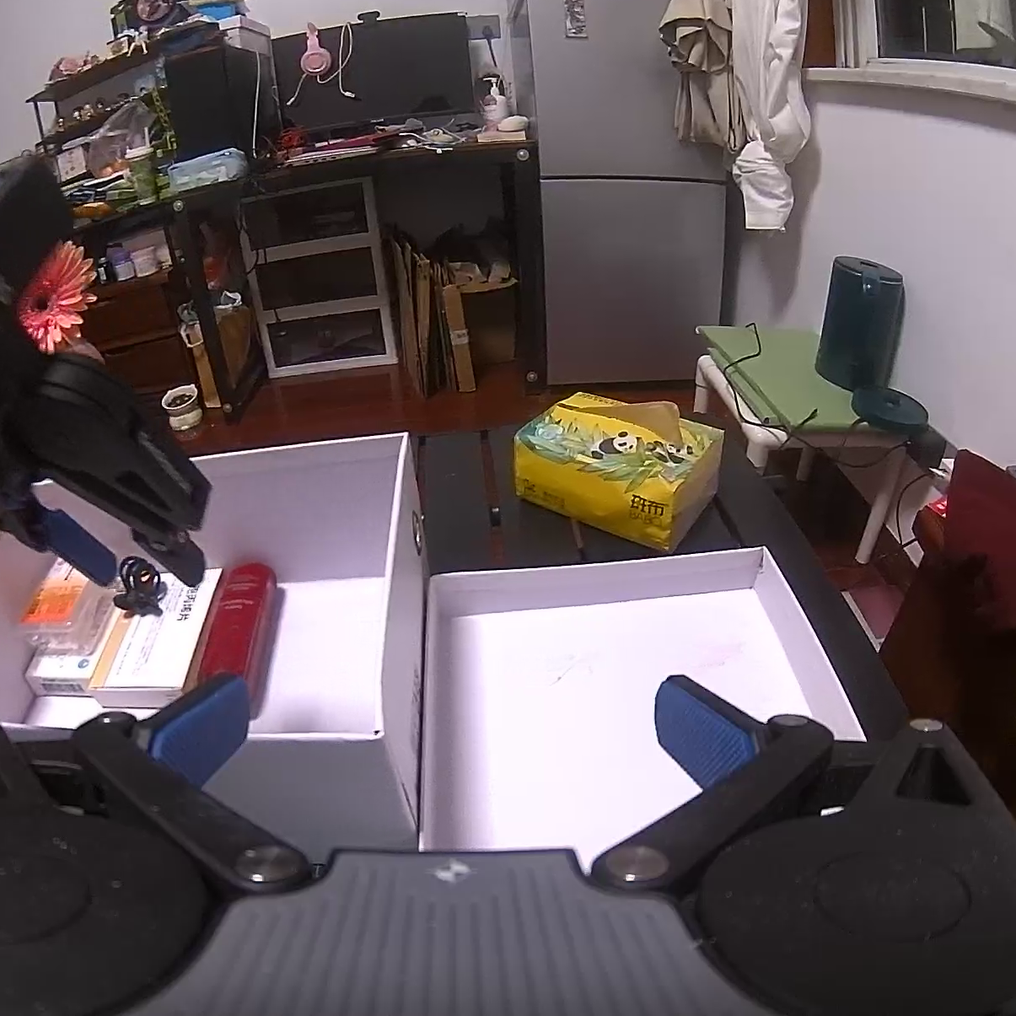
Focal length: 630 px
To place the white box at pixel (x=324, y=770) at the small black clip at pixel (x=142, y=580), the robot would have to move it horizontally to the left in the image.
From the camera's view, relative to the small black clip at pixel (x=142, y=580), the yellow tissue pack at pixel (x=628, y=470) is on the right.
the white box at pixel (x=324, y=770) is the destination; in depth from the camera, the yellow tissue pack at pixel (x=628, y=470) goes closer
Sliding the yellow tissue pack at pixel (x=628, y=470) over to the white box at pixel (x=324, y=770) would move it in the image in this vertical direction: down.
